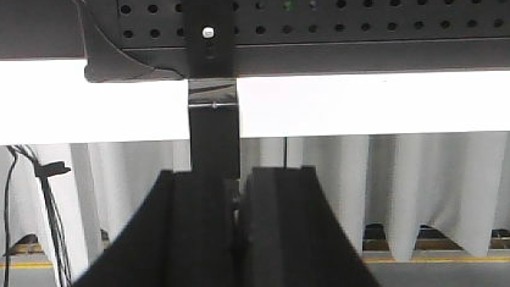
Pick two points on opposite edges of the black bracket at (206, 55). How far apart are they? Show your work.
Physical size ≈ 2.8 cm
Opposite edges: (188, 56), (233, 54)
Apparent size = √((233 - 188)² + (56 - 54)²) = 45 px
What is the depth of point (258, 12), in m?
0.356
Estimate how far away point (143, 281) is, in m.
0.078
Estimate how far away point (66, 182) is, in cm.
70.2
